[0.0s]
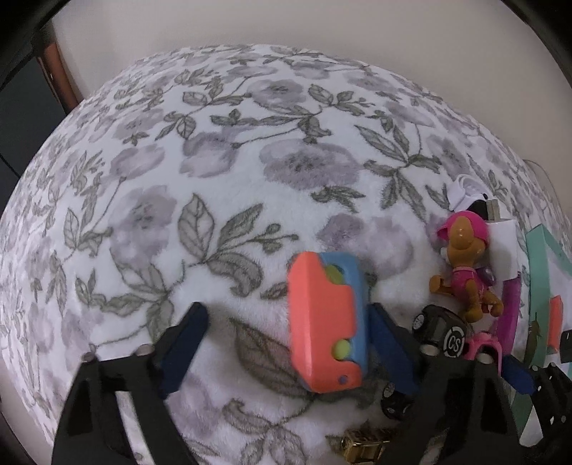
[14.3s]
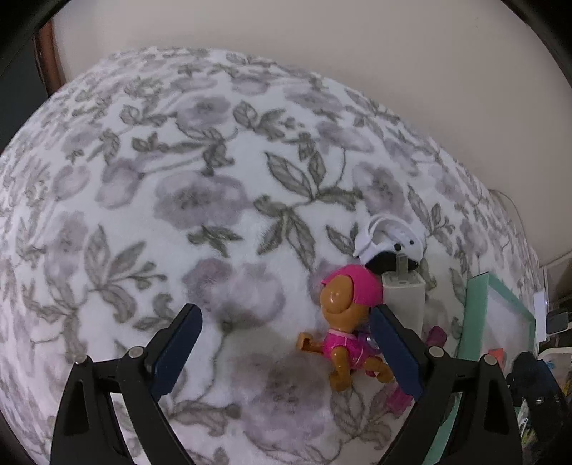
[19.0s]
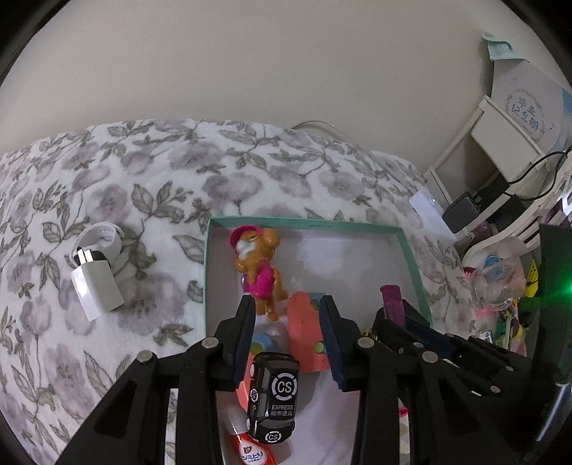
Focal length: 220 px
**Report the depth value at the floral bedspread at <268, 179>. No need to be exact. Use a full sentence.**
The distance between the lens and the floral bedspread at <268, 179> is 273 mm.

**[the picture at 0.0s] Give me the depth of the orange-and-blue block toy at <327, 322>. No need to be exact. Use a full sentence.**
Along the camera's viewing axis, the orange-and-blue block toy at <327, 322> is 97 mm out.

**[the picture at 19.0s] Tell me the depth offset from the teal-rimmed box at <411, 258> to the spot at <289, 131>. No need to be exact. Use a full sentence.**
The extra depth of the spot at <289, 131> over the teal-rimmed box at <411, 258> is 106 mm.

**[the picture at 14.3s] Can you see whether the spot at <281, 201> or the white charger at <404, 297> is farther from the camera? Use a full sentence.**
Comparing the spot at <281, 201> with the white charger at <404, 297>, the object at greater depth is the spot at <281, 201>.

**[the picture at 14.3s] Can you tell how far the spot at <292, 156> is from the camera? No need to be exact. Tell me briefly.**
The spot at <292, 156> is at a depth of 188 mm.

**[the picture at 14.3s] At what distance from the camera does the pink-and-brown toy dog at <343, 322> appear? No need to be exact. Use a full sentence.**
Measured from the camera, the pink-and-brown toy dog at <343, 322> is 118 mm away.

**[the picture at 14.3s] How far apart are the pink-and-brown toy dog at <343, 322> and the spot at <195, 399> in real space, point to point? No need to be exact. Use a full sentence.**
The pink-and-brown toy dog at <343, 322> and the spot at <195, 399> sit about 106 mm from each other.

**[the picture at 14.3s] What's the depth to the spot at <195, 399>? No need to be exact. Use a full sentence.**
The distance between the lens and the spot at <195, 399> is 106 mm.

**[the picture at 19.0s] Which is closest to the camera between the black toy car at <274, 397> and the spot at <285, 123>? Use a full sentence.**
Between the spot at <285, 123> and the black toy car at <274, 397>, the nearer to the camera turns out to be the black toy car at <274, 397>.

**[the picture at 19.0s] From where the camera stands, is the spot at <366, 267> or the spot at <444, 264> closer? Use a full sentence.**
Between the spot at <366, 267> and the spot at <444, 264>, the one more in the foreground is the spot at <366, 267>.

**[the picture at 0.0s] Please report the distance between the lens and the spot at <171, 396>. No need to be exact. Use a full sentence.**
The estimated depth of the spot at <171, 396> from the camera is 95 mm.

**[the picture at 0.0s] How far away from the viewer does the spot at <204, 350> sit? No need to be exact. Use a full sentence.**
Along the camera's viewing axis, the spot at <204, 350> is 108 mm out.

